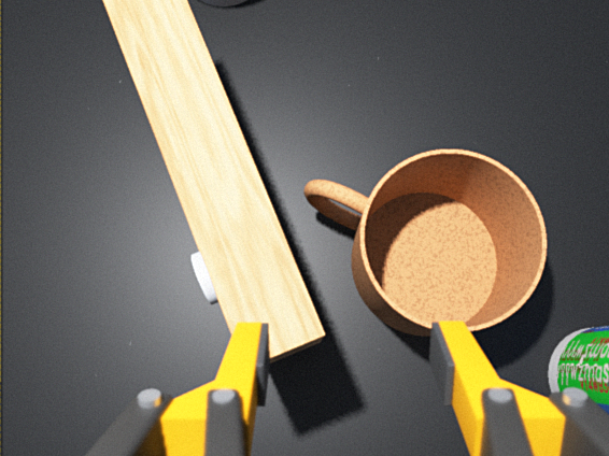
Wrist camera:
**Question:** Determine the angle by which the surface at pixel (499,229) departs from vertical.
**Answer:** 1 deg

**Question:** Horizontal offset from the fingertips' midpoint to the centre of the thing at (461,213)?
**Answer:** 8.7 centimeters

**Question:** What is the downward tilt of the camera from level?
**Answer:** 79 deg

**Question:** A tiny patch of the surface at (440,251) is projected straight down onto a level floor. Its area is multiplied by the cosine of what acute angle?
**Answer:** 0 deg

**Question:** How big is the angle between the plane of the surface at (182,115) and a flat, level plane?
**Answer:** 0 deg

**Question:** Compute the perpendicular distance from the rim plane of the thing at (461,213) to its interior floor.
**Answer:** 8.3 centimeters

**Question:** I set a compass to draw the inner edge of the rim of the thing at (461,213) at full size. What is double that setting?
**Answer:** 9.4 centimeters

